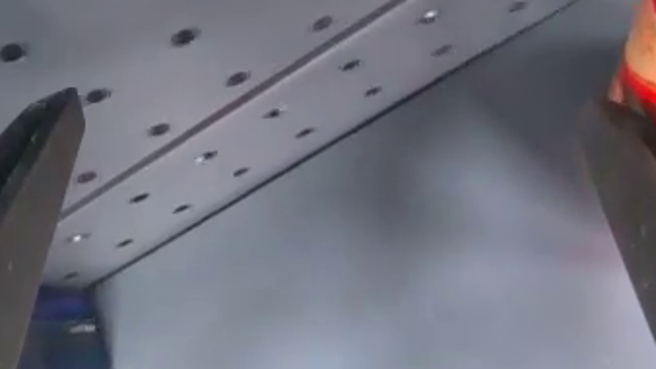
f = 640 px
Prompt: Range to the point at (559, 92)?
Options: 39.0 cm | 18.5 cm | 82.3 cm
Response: 18.5 cm

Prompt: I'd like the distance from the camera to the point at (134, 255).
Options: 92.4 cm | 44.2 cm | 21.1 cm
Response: 21.1 cm

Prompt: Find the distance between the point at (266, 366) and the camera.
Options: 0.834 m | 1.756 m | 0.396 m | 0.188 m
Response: 0.188 m

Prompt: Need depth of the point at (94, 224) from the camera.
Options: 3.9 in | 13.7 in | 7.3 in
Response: 7.3 in

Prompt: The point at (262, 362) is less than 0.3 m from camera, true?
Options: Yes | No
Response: Yes

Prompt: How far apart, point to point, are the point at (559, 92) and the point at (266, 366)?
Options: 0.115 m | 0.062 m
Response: 0.115 m

